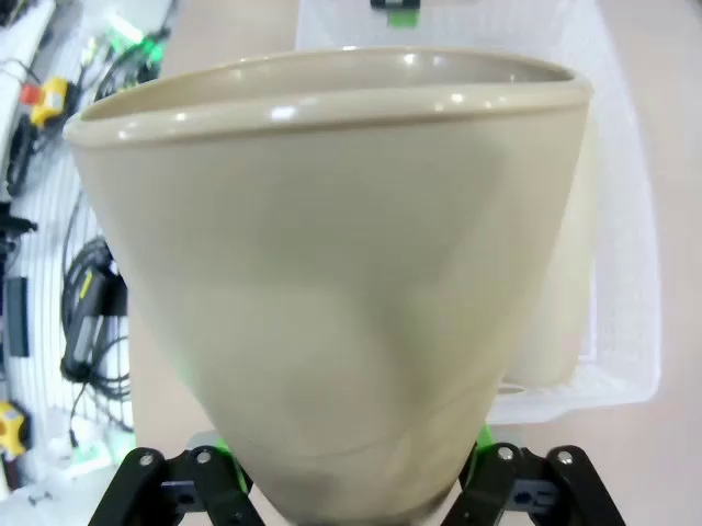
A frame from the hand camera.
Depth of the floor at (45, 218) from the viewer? 55.0 cm
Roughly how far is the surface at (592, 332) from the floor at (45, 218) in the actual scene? 79.2 cm
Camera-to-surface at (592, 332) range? 24.7 cm
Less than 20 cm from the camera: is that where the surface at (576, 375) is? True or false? false
